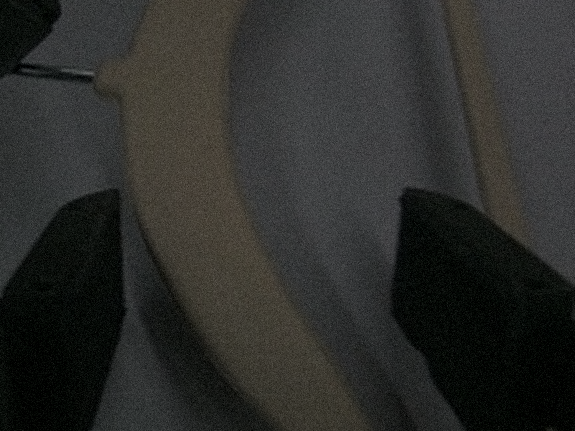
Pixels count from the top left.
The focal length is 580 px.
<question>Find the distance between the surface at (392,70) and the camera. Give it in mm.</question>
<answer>139</answer>
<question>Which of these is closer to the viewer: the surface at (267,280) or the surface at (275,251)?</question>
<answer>surface at (267,280)</answer>
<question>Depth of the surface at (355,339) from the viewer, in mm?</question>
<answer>110</answer>
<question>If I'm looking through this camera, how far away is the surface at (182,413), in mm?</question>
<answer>101</answer>
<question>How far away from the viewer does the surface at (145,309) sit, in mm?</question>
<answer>109</answer>
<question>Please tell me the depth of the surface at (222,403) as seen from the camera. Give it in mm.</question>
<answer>102</answer>
